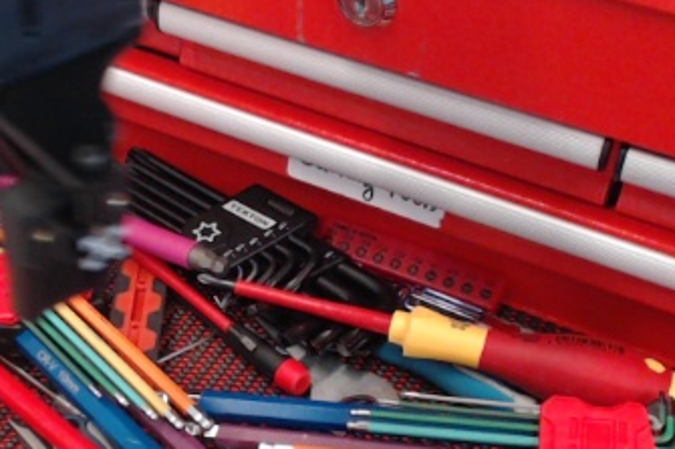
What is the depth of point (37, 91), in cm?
26.0
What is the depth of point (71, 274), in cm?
27.2
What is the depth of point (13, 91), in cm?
26.0
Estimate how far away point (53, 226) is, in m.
0.257
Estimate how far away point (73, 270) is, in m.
0.271
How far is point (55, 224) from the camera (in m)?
0.257
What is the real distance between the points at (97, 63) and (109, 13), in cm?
1.1
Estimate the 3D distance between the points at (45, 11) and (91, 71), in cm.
1.8
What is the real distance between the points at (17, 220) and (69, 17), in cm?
4.4
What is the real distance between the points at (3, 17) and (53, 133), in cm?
2.5
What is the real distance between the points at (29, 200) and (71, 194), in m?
0.010
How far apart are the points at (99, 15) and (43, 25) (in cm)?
1.4
